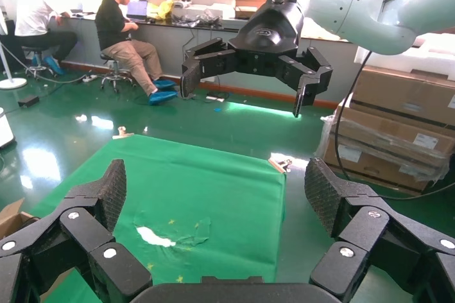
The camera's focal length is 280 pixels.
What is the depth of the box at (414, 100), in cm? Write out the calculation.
True size: about 29.0 cm
Edges: (409, 124), (421, 74)
Apparent size = sqrt((421 - 409)^2 + (124 - 74)^2) = 51 px
Depth = focal length * true size / apparent size = 280 * 29.0 / 51 = 159.2 cm
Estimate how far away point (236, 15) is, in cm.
322.5
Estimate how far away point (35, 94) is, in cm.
331.1
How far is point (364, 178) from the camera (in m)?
1.97
